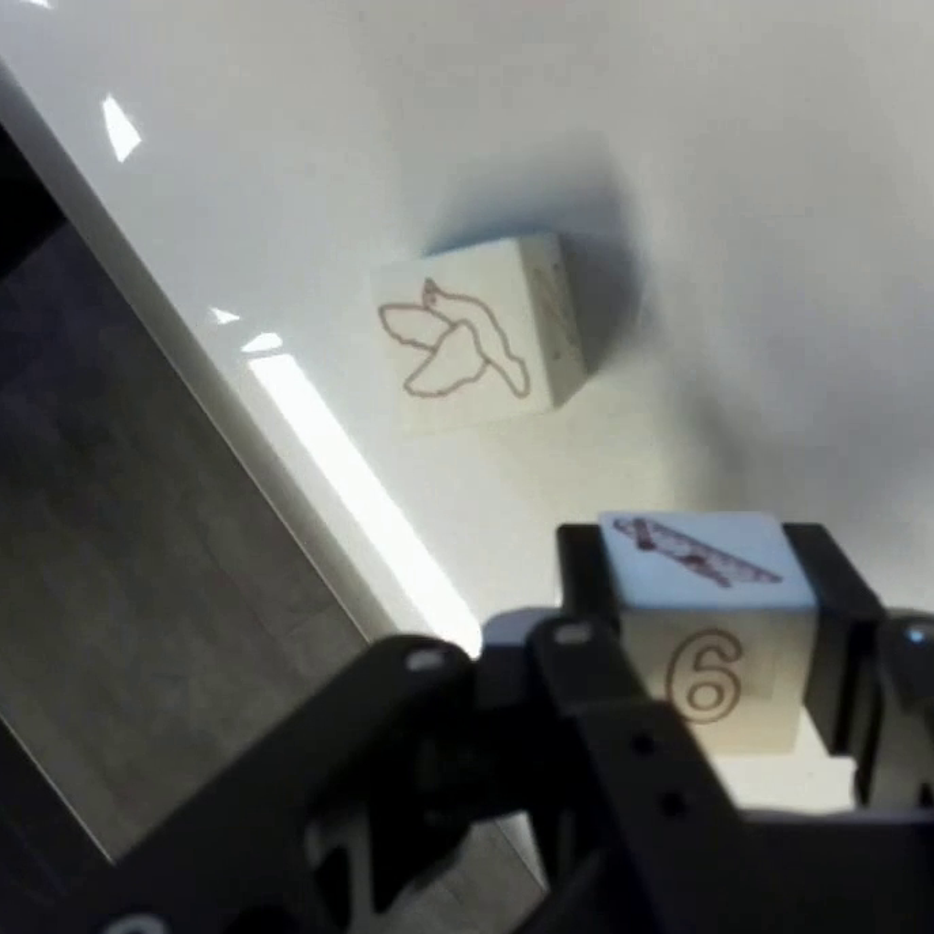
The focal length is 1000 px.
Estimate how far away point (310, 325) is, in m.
0.208
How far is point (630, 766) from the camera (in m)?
0.095
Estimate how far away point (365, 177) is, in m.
0.197
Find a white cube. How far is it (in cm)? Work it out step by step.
Position in the image: (473, 331)
Opposite edges: (459, 249), (493, 418)
Size in the image = sqrt((493 - 459)^2 + (418 - 249)^2) = 172 px
True size ≈ 2.9 cm
Distance from the camera = focal length * true size / size in the image = 1000 * 2.9 / 172 = 16.9 cm
